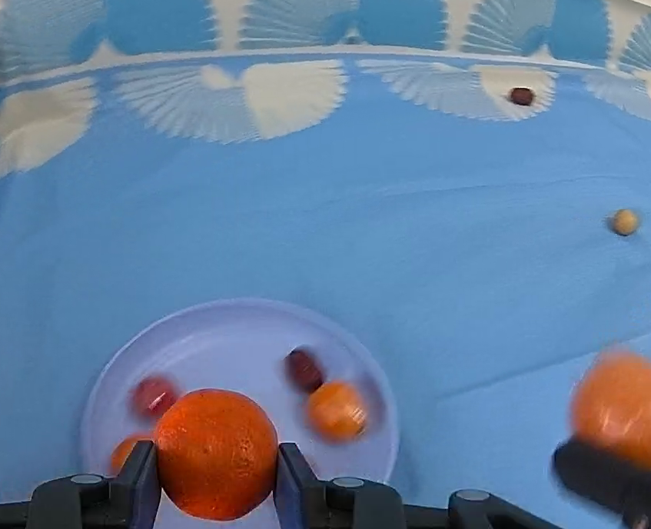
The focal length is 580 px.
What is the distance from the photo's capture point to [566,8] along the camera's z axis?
0.74 metres

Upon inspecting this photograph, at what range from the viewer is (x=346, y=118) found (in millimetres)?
633

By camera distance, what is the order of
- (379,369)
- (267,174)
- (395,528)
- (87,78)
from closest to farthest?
1. (395,528)
2. (379,369)
3. (267,174)
4. (87,78)

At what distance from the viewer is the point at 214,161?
567 millimetres

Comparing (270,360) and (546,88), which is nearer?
(270,360)

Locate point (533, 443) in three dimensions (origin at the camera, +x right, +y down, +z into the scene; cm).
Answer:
(15.2, 12.1, 37.4)

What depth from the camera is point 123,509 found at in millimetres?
94

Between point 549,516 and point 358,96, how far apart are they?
0.50 metres

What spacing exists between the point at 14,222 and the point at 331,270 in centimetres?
30.3

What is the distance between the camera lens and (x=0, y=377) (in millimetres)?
368

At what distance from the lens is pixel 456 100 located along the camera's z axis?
26.62 inches

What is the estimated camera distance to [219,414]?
0.14 meters

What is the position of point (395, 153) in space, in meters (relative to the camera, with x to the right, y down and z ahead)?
(0.076, -0.117, 0.596)

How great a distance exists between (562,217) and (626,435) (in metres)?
0.44

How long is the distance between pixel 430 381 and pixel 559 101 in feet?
1.60

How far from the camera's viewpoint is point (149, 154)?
572mm

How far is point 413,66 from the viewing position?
2.353ft

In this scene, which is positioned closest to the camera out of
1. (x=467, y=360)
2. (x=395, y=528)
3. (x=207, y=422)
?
(x=395, y=528)

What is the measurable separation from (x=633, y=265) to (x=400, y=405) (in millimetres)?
298

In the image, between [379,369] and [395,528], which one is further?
[379,369]

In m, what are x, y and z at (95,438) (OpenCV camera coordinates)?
(-0.145, 0.111, 0.330)

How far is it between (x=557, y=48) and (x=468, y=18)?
164mm
